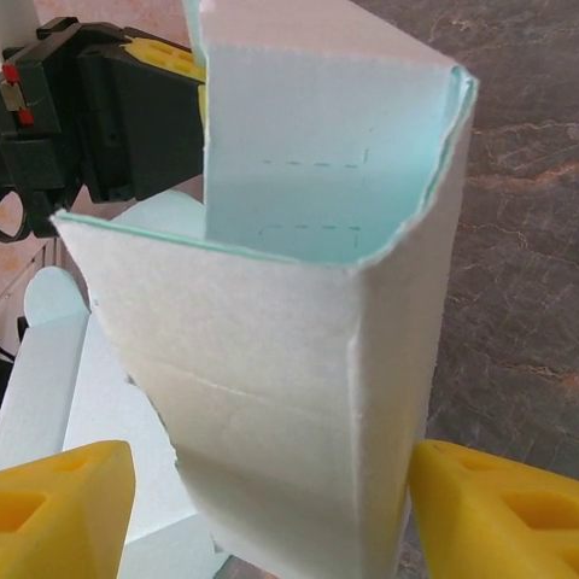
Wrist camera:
(1) please estimate depth for the paper box at column 272, row 313
Solution: 2.2 inches.
(2) What would it take, sideways and vertically, for the arm to point at the paper box at column 272, row 313?
Solution: Left: 0.0 inches / up: 1.8 inches.
